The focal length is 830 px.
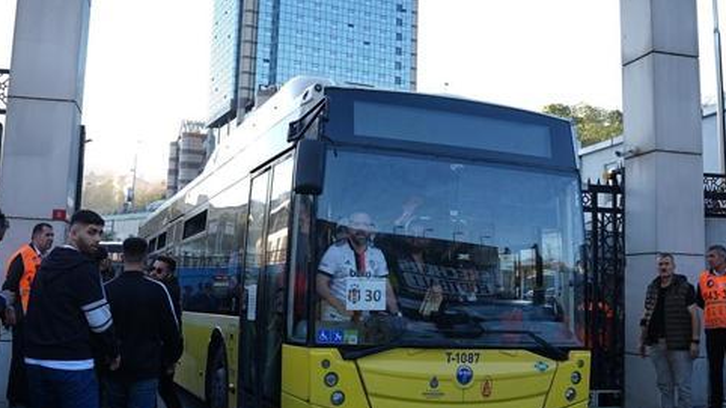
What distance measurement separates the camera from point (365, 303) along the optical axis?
21.9ft

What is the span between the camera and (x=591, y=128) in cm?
6271

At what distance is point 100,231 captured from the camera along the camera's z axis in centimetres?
550

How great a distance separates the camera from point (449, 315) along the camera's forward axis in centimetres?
687

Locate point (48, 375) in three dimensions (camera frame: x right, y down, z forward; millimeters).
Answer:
(-1992, 1089, 5188)

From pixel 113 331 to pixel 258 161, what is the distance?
3456mm

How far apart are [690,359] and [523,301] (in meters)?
3.63

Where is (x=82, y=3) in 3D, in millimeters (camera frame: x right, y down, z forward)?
(-3328, -2373, 9634)

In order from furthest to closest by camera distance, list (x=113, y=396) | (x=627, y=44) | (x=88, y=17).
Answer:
1. (x=627, y=44)
2. (x=88, y=17)
3. (x=113, y=396)

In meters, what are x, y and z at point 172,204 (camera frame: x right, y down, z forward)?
(-3.33, 0.00, 14.30)

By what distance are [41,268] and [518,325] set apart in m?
3.91

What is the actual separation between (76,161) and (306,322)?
4652 mm

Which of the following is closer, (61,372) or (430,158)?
(61,372)

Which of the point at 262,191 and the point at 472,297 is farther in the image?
the point at 262,191

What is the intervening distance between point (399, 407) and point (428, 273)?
1.10 m

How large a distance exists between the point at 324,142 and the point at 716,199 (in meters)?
8.20

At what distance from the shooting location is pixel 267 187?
8.09m

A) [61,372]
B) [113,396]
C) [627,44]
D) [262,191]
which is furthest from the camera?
[627,44]

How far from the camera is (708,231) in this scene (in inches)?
494

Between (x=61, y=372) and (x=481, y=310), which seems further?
(x=481, y=310)

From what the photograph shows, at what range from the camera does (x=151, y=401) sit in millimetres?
6191

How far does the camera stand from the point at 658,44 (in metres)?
11.5

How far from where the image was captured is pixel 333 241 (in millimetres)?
6772
